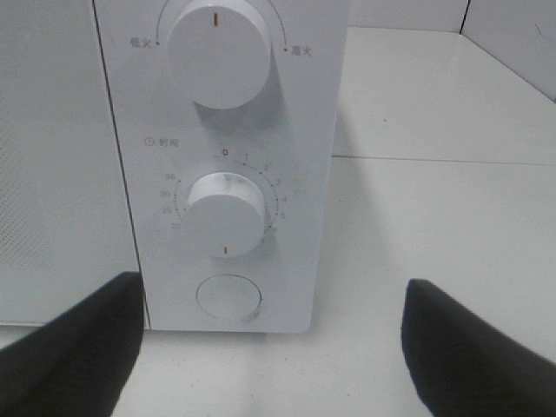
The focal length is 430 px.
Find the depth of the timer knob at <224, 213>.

I'd estimate 18.8 centimetres.

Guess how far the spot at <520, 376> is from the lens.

The camera is 7.5 centimetres from the spot at <520, 376>.

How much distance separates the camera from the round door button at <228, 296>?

The camera is 24.0 centimetres from the round door button at <228, 296>.

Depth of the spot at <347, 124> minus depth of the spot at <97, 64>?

Estimated 38.0 centimetres.

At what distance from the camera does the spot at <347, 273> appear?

It's roughly 32.7 centimetres from the lens.

